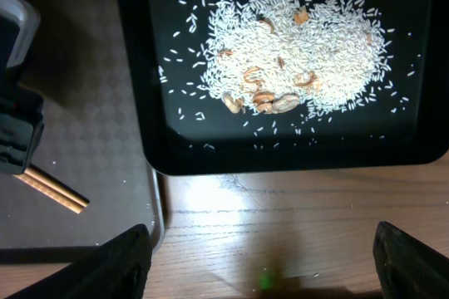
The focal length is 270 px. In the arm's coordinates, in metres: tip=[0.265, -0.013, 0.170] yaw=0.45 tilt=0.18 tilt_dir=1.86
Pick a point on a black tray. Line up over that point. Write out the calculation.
Black tray: at (372, 137)
Where the gripper would land: (252, 137)
Error right in the picture ≈ 0.122 m
Error up in the picture ≈ 0.001 m
Picture right, in the arm's axes = (cos(yaw), sin(yaw)) = (cos(0.45), sin(0.45)) = (0.900, 0.435)
Picture up, in the arm's axes = (-sin(yaw), cos(yaw)) = (-0.435, 0.900)
Move = error right · picture right + error up · picture up = 0.122 · (0.900, 0.435) + 0.001 · (-0.435, 0.900) = (0.109, 0.054) m
New position = tip + move = (0.265, -0.013) + (0.109, 0.054) = (0.374, 0.041) m
Length of the move = √(0.109² + 0.054²) = 0.122 m
Lined up already (within 0.02 m)? 0.122 ≥ 0.02, so no
